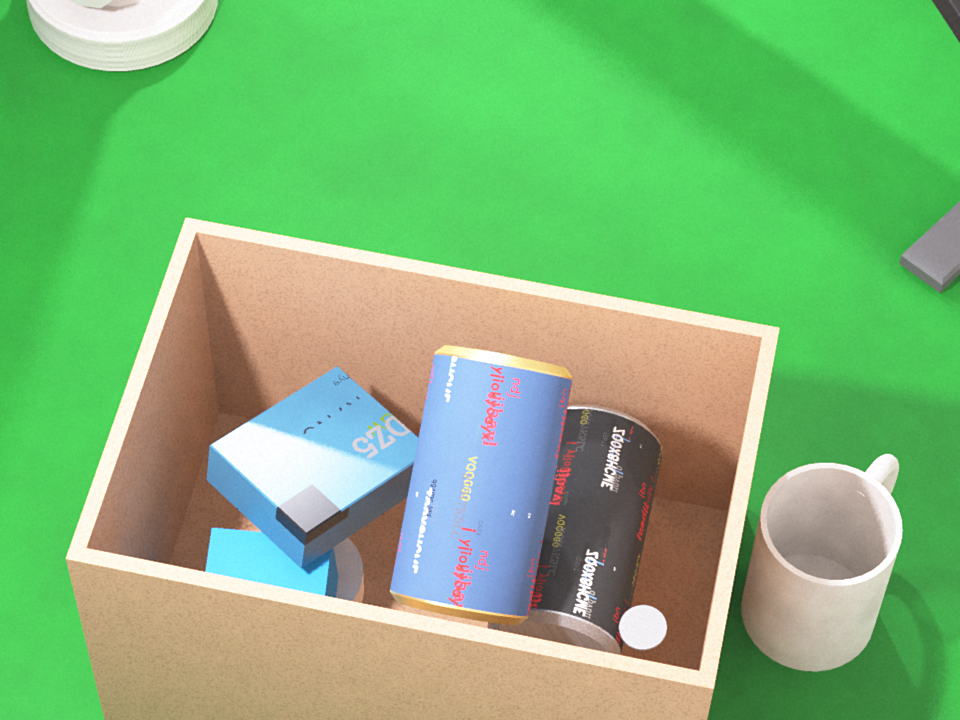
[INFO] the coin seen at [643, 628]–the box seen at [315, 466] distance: 0.2 m
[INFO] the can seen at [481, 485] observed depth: 1.2 m
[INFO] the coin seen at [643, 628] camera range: 1.2 m
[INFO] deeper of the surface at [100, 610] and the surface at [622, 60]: the surface at [622, 60]
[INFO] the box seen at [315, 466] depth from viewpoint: 1.3 m
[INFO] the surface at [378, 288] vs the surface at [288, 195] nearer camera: the surface at [378, 288]
